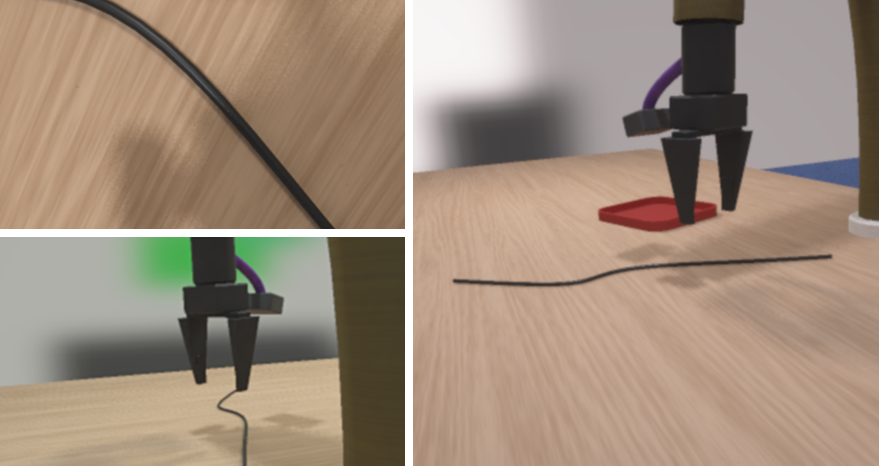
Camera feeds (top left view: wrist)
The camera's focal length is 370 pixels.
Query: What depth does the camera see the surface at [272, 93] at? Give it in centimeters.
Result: 14.7cm
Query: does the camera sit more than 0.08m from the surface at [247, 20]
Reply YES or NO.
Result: YES
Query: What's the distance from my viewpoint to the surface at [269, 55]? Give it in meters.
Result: 0.144m
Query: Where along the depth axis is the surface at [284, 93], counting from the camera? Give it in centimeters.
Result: 14.6cm
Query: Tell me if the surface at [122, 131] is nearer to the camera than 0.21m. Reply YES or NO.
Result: YES
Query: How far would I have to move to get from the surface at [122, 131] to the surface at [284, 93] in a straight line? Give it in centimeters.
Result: 6.8cm
